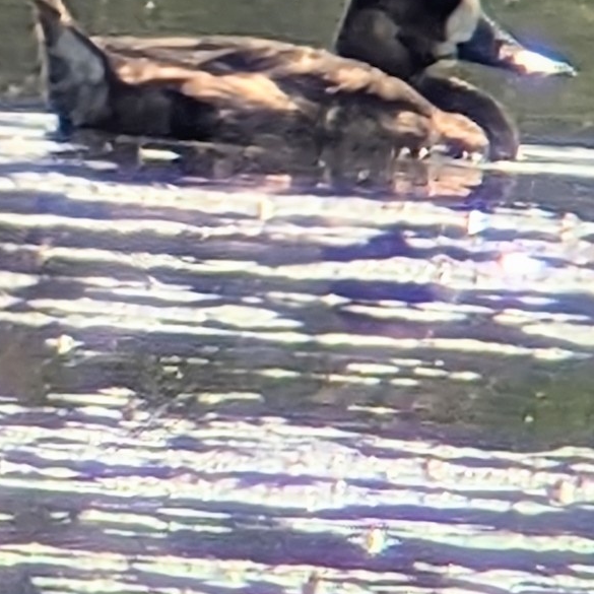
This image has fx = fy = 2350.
Depth to the duck at (302, 79), please. Round it.
1.6 metres
Estimate depth: the spot at pixel (413, 460). Round it.
1.5 metres
Camera distance of the spot at pixel (162, 450)? Round it.
1.5 metres
